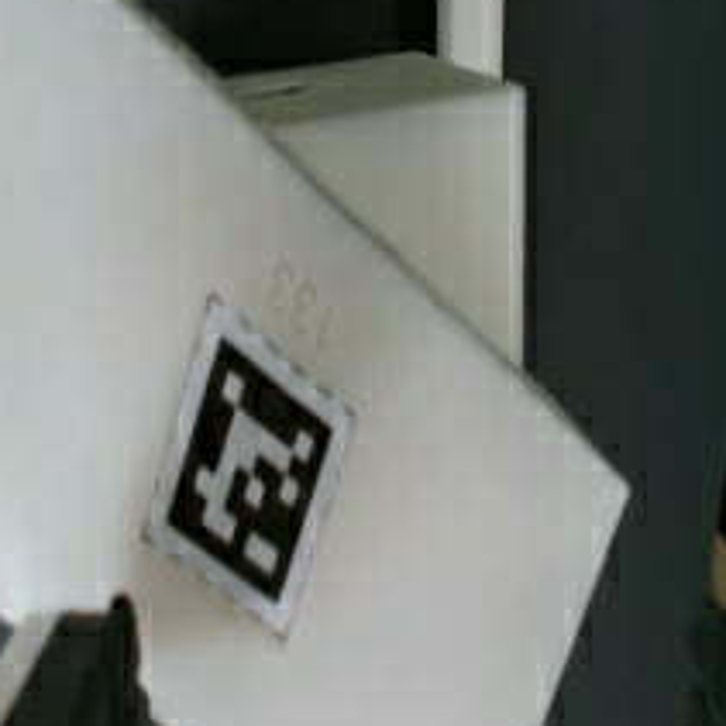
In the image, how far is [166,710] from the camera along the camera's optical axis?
88 mm

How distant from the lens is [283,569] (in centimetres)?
8.7

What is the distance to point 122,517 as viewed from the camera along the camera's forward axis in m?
0.083

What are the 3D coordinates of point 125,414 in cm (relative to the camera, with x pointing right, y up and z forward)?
(-3.4, -0.4, 8.0)

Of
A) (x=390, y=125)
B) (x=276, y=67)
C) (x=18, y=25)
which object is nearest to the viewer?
(x=18, y=25)

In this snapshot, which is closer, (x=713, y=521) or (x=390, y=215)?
(x=390, y=215)

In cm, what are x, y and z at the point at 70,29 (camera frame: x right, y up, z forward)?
(-3.8, 2.4, 7.2)

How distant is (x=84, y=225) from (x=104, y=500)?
0.023 m

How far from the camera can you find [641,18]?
244 mm

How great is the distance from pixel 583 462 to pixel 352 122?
5.7cm

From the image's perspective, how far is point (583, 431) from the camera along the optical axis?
0.916 feet

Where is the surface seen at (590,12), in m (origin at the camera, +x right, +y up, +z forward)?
(0.102, 0.089, 0.241)

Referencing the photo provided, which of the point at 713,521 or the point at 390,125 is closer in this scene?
the point at 390,125

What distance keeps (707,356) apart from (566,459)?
238 millimetres

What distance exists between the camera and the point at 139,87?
0.073 metres

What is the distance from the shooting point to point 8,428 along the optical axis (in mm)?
79

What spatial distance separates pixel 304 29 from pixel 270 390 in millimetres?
173

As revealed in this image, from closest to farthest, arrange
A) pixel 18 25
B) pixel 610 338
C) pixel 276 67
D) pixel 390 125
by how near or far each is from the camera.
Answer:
pixel 18 25, pixel 390 125, pixel 276 67, pixel 610 338

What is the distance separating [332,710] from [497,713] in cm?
2.9

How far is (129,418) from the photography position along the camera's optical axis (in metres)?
0.080

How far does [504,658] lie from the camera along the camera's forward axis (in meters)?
0.095

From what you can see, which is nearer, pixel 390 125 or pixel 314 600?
pixel 314 600

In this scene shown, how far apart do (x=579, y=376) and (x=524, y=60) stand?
3.70 inches
